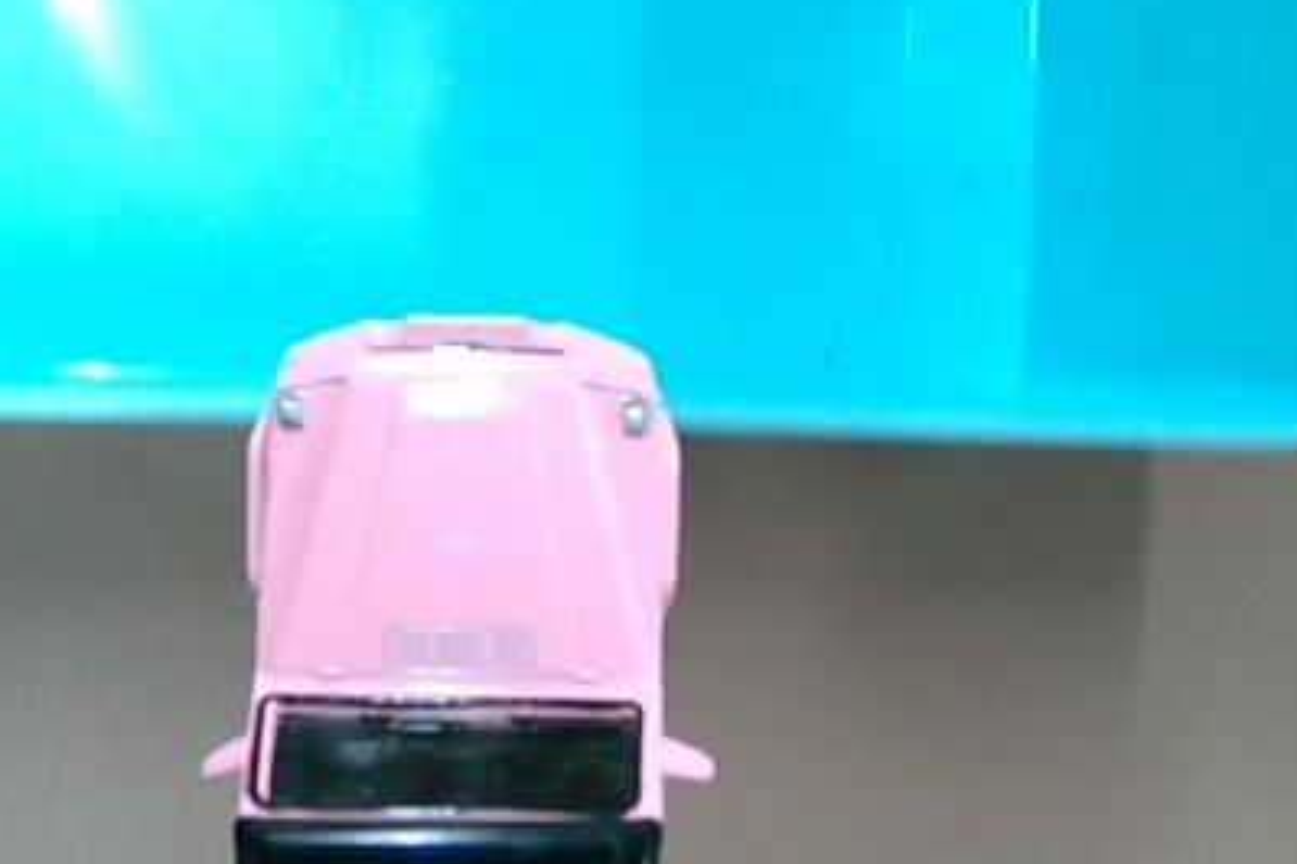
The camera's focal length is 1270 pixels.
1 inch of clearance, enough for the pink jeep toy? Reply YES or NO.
NO.

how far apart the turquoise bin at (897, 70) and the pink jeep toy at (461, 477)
9.4 inches.

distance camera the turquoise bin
13.1 inches.

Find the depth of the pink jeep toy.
5.9 inches.

